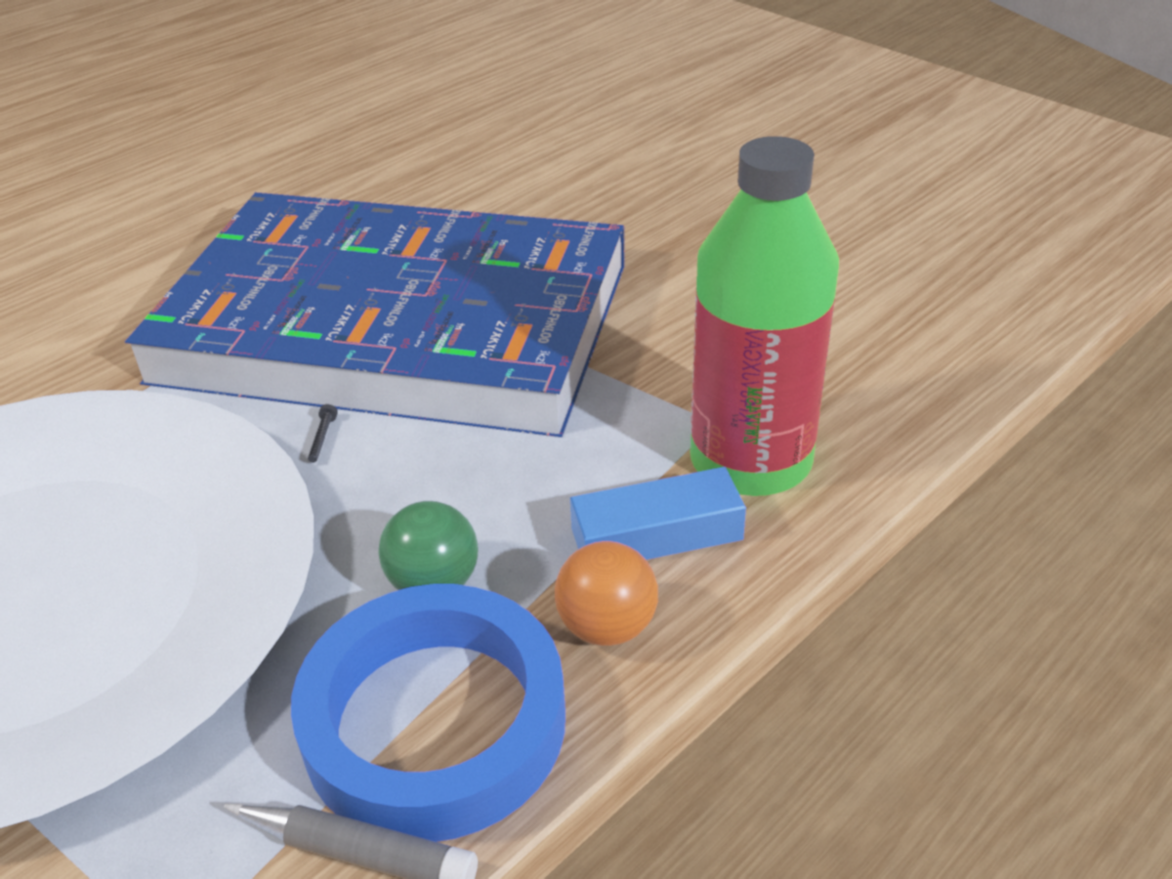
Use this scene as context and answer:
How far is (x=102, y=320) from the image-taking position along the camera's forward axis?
2.228 feet

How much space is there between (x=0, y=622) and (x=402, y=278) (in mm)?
270

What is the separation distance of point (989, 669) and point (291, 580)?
1.32 metres

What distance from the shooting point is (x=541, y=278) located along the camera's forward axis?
0.65 meters

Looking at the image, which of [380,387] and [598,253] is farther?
[598,253]

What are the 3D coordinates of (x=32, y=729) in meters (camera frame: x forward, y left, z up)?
(0.458, 0.218, -0.114)

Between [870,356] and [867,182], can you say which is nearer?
[870,356]

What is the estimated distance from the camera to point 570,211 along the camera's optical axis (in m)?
0.76

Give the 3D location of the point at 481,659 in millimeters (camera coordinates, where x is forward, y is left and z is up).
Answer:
(483, 43, -92)

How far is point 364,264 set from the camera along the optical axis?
0.66m

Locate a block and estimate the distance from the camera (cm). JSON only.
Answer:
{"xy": [662, 514], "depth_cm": 51.3}

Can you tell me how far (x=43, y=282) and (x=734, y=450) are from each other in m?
0.45

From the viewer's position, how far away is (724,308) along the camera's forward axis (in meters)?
0.49

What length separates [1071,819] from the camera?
4.678 ft

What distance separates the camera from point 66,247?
743 millimetres

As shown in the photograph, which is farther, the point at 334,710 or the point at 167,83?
the point at 167,83

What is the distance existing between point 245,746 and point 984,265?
496 millimetres

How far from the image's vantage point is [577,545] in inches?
20.77

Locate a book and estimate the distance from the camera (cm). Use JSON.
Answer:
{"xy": [390, 312], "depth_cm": 62.5}
